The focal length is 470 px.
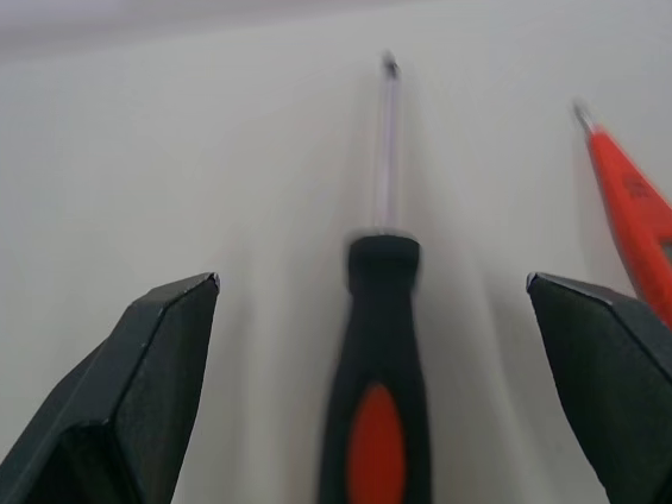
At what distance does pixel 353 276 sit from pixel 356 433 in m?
0.042

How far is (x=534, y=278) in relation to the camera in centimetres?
10.1

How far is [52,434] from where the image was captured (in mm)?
56

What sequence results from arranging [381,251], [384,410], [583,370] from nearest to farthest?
[583,370] → [384,410] → [381,251]

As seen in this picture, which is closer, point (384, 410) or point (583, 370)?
point (583, 370)

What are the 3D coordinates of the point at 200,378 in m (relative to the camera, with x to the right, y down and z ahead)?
(-0.026, 0.024, 0.089)

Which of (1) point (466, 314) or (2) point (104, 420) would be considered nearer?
(2) point (104, 420)

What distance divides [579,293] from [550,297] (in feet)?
0.037

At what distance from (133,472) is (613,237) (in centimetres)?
14.9

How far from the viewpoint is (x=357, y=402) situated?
0.343ft

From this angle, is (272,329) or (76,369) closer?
(76,369)

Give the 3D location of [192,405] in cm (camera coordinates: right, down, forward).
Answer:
(-2.6, 2.8, 8.4)

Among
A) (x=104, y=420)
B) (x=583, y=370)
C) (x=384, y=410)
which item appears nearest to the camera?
(x=104, y=420)

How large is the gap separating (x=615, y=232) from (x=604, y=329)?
0.291ft

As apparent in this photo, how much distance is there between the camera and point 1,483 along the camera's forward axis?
0.053 meters

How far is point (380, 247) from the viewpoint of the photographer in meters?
0.126

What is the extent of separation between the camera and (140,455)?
63mm

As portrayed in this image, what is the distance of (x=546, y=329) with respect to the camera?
3.71 inches

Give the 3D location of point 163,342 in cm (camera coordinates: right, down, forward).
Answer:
(-2.6, 1.4, 7.1)

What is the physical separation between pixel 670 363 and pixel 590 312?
0.055ft

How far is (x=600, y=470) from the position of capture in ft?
0.243

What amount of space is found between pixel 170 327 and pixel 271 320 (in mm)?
64

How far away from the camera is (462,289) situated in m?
0.139
